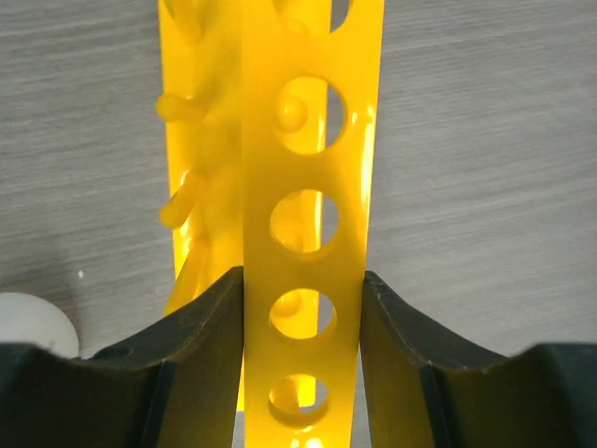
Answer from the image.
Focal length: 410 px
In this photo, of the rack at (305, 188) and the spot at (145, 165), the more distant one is the spot at (145, 165).
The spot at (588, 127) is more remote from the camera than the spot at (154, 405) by 6.4 inches.
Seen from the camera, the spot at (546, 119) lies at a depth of 8.6 inches.
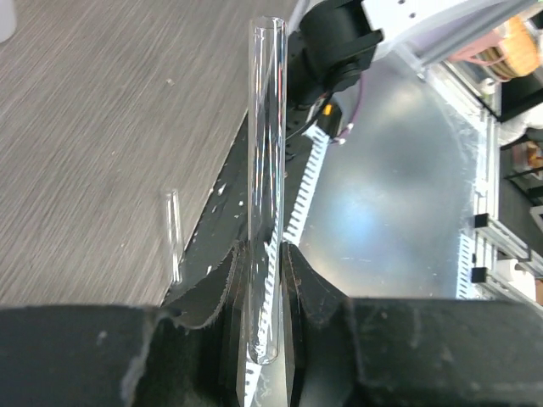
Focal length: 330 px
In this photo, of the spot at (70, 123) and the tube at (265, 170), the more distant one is the spot at (70, 123).
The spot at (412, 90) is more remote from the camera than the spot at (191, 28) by 9.5 inches.
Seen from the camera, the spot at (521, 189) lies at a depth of 114.6 inches.
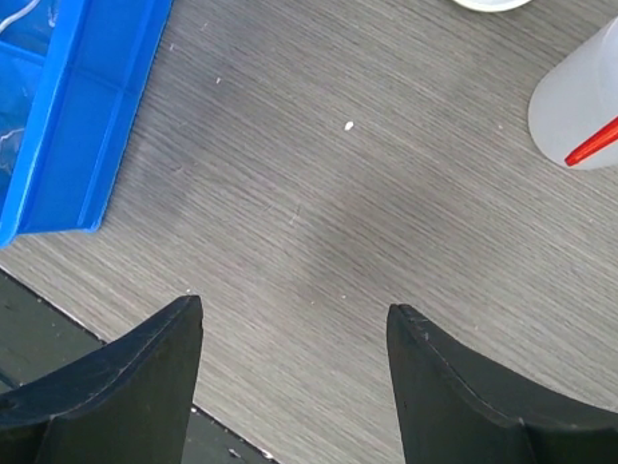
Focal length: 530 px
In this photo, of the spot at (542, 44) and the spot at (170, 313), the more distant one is the spot at (542, 44).
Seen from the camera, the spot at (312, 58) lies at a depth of 11.8 inches.
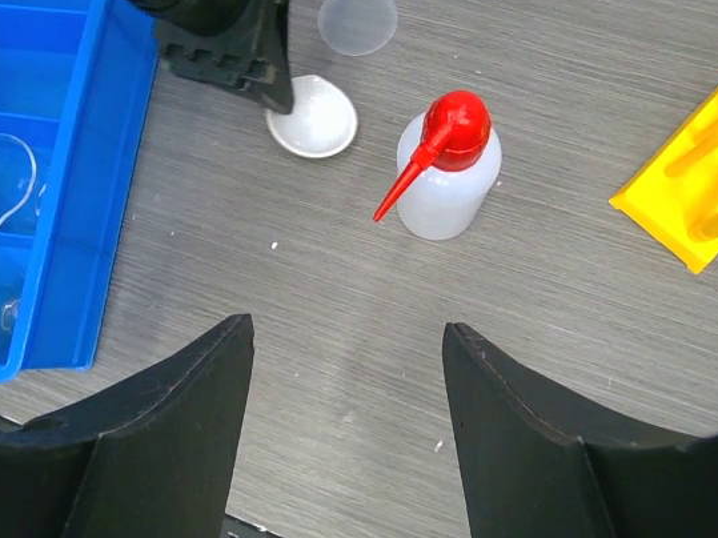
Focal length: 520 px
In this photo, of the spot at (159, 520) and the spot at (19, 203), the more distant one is the spot at (19, 203).
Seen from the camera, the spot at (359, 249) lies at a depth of 15.2 inches.
